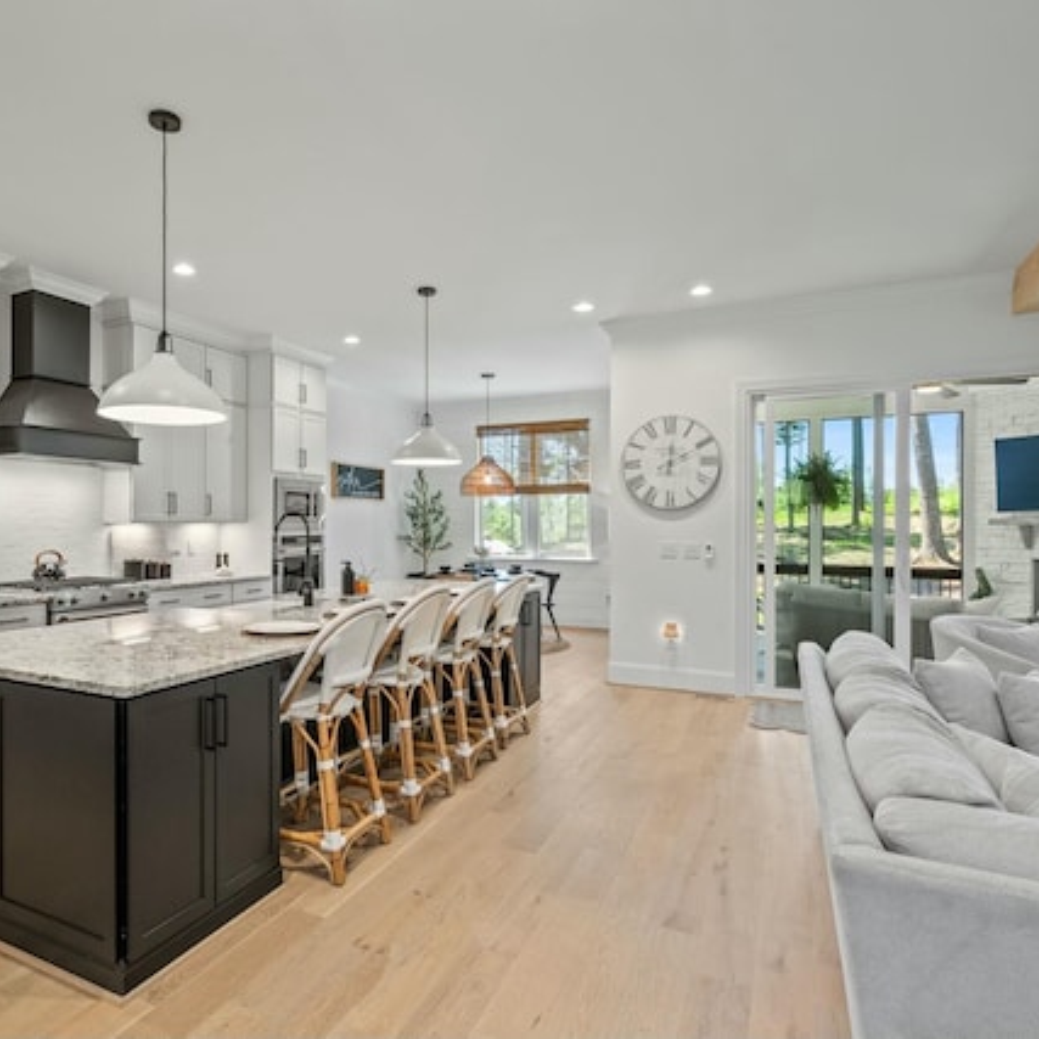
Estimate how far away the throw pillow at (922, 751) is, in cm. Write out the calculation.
Opposite edges: (852, 776), (986, 776)
Actual span ~ 29.9 cm
Span in pixels = 986 - 852 = 134 px
Focal length ~ 730 px
Depth = focal length * actual span / span in pixels = 730 * 29.9 / 134 = 162.9 cm
